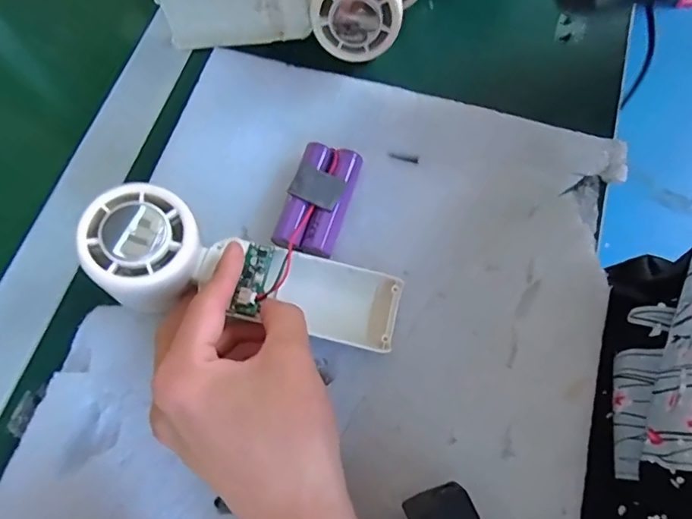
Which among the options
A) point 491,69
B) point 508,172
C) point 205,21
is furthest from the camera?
point 491,69

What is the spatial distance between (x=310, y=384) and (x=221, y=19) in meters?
0.266

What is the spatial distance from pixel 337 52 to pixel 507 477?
0.270 meters

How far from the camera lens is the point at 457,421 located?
262 millimetres

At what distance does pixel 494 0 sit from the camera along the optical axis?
373 millimetres

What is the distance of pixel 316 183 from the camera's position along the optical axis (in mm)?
288

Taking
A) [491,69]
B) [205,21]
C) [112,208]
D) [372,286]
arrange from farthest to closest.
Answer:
[491,69] > [205,21] > [372,286] > [112,208]

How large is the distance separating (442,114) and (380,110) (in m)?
0.041

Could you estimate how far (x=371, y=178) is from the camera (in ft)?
1.031

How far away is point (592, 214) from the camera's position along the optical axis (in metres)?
0.303

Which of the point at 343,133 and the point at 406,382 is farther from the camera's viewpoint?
the point at 343,133

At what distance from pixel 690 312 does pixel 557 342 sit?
0.065 metres

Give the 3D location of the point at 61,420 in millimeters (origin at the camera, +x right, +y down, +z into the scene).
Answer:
(-152, 86, 267)

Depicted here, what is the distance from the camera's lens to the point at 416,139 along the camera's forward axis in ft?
1.059

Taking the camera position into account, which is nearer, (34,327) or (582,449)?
(582,449)

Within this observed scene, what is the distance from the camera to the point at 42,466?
0.260 m

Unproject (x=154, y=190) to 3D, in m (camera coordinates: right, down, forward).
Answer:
(-0.097, -0.035, 0.255)

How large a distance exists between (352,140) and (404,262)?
0.287ft

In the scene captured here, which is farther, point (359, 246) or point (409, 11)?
point (409, 11)

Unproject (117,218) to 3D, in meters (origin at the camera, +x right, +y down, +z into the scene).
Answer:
(-0.112, -0.020, 0.245)

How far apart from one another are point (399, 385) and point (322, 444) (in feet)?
0.254

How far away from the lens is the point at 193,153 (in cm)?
32.8

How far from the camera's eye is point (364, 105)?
32.8cm
